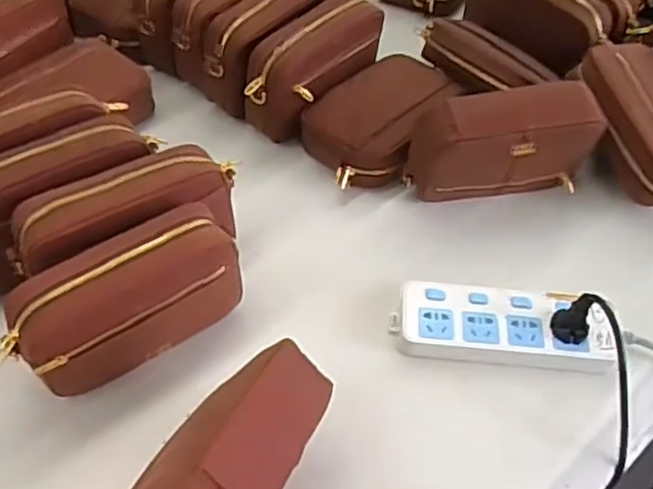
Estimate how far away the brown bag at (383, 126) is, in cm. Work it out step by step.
Edges: (338, 186), (448, 76)
Physical size ≈ 18.2 cm
Apparent size = sqrt((448 - 338)^2 + (186 - 76)^2) = 156 px
Focal length ≈ 680 px
Depth = focal length * physical size / apparent size = 680 * 18.2 / 156 = 79.3 cm
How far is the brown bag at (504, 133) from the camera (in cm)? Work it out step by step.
Edges: (409, 146), (604, 131)
Physical size ≈ 20.7 cm
Apparent size = sqrt((604 - 409)^2 + (146 - 131)^2) = 196 px
Depth = focal length * physical size / apparent size = 680 * 20.7 / 196 = 71.8 cm
